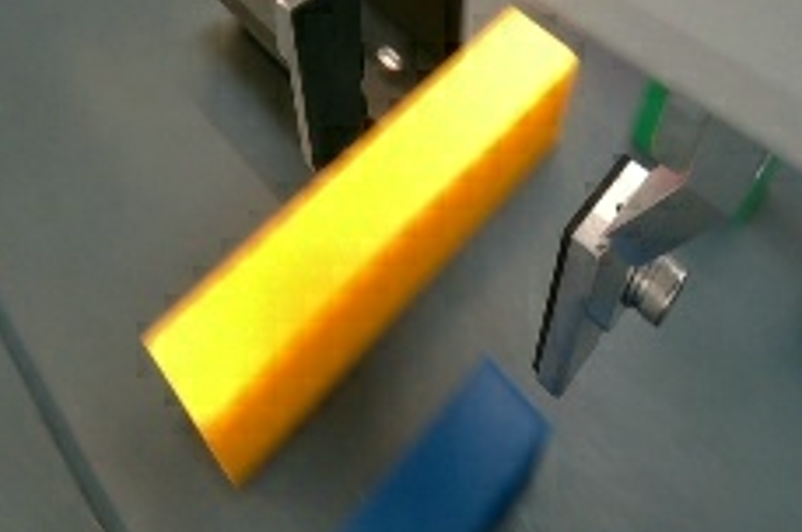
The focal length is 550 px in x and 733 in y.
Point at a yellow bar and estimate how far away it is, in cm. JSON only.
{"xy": [264, 337], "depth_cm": 18.8}
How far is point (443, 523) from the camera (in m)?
0.17
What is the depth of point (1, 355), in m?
0.22
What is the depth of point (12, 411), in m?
0.20
